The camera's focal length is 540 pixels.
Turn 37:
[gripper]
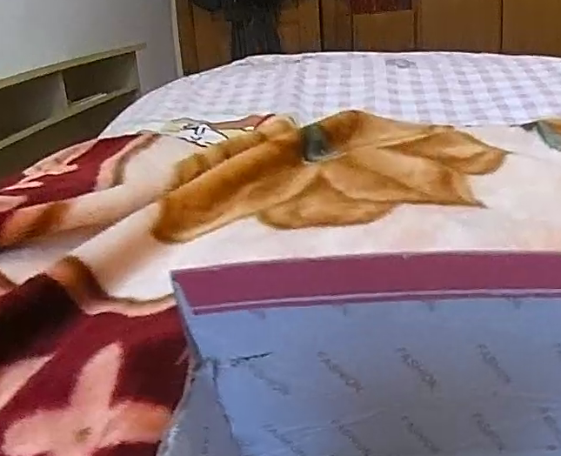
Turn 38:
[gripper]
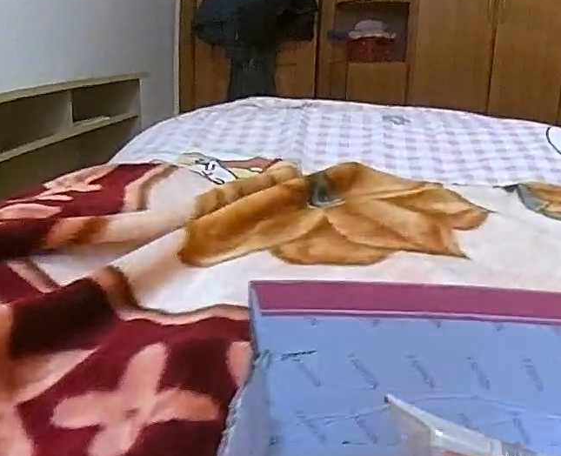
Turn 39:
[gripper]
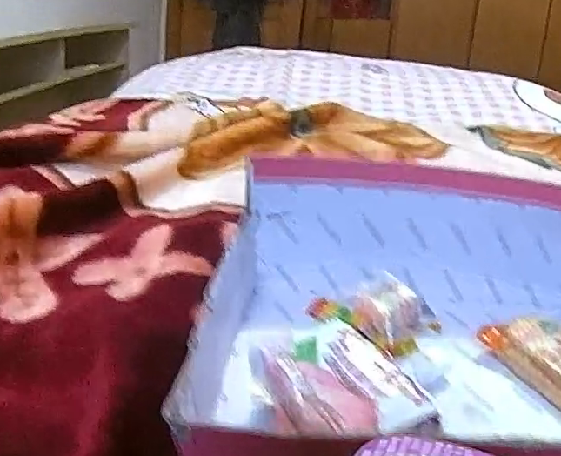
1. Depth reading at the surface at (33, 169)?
Approximately 0.455 m.
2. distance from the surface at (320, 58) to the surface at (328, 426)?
I'd say 1.020 m.
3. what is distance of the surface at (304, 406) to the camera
Estimated at 0.206 m.
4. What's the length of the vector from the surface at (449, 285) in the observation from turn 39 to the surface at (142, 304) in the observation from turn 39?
About 0.192 m, straight-line.
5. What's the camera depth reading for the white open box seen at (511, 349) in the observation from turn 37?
I'd say 0.161 m.
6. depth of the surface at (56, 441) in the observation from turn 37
Around 0.226 m.
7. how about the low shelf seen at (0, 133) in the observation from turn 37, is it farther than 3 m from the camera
No
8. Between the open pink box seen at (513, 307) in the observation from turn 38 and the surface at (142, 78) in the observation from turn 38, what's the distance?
I get 2.173 m.
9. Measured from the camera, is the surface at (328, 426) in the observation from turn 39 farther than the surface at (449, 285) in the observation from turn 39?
No
